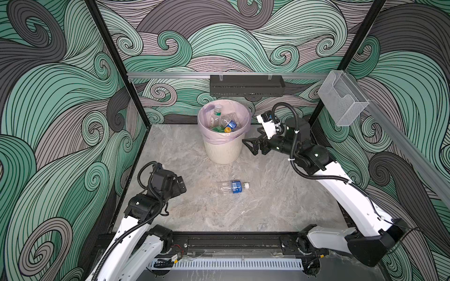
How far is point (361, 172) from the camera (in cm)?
82.6
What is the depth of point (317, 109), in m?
1.145
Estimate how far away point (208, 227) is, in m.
0.803
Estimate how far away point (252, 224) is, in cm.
81.1
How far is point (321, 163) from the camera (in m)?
0.463
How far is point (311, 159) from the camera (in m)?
0.466
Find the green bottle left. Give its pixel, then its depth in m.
(219, 129), 0.921 m
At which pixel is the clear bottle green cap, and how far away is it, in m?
(216, 122), 0.971 m
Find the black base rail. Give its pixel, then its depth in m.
(183, 245), 0.743 m
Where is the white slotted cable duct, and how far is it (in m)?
(294, 264), 0.710 m
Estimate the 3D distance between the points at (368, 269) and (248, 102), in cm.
99.0
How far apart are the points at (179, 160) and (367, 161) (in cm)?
97.1
